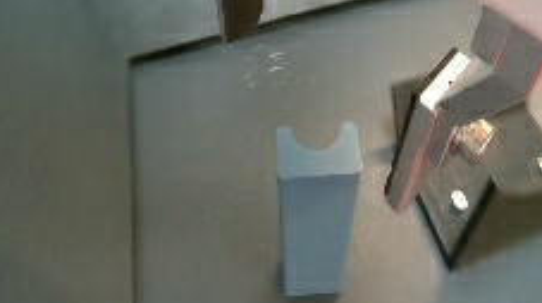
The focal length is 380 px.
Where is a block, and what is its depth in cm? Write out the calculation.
Location: (318, 189)
Opposite edges: (279, 211), (353, 207)
Size in the image = √((353 − 279)² + (211 − 207)²) = 74 px
Actual size ≈ 3.6 cm
Distance from the camera = focal length × actual size / size in the image = 380 × 3.6 / 74 = 18.5 cm
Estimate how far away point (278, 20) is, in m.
0.368
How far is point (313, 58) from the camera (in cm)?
35.3
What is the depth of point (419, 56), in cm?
35.3
